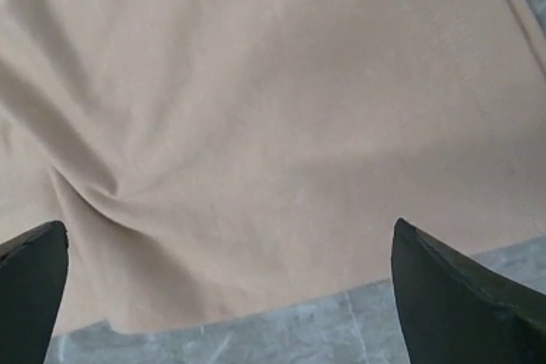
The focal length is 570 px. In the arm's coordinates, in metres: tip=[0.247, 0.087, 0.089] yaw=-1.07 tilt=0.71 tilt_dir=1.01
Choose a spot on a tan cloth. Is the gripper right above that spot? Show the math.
Tan cloth: pixel (227, 50)
Spot straight below the gripper: (314, 164)
Offset right in the picture ≈ -0.036 m
Offset up in the picture ≈ 0.043 m
Picture right, in the arm's axes = (cos(yaw), sin(yaw)) = (cos(-1.07), sin(-1.07)) = (0.480, -0.877)
Picture up, in the arm's axes = (-sin(yaw), cos(yaw)) = (0.877, 0.480)
Move = offset right × picture right + offset up × picture up = -0.036 × (0.480, -0.877) + 0.043 × (0.877, 0.480) = (0.020, 0.052) m
New position = tip + move = (0.247, 0.087) + (0.020, 0.052) = (0.267, 0.139) m
Length of the move = √(0.020² + 0.052²) = 0.056 m
Lined up (within 0.02 m)? 0.056 ≥ 0.02, so no
